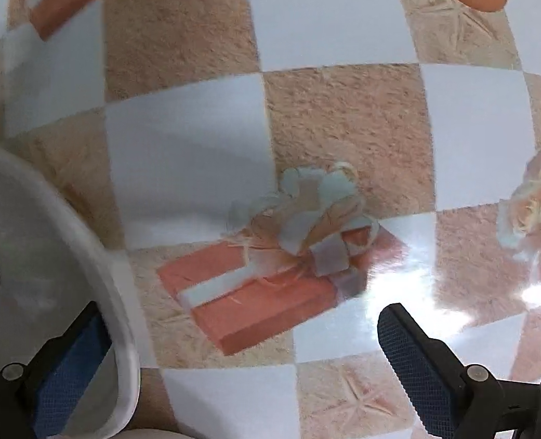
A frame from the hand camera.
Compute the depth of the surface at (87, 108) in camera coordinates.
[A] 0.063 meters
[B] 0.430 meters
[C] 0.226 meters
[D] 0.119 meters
D

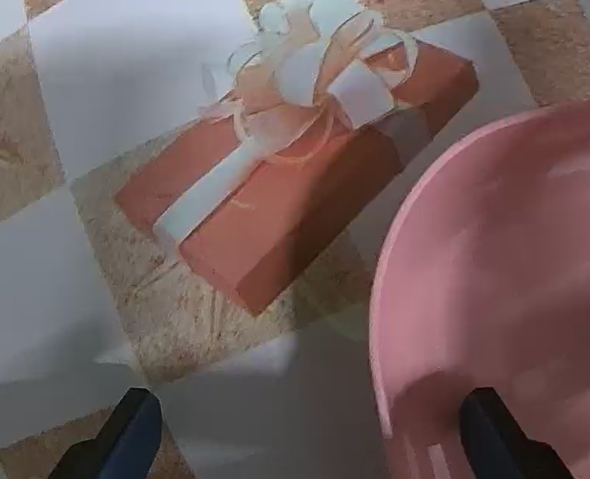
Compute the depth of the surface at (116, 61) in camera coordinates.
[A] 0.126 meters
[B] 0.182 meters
A

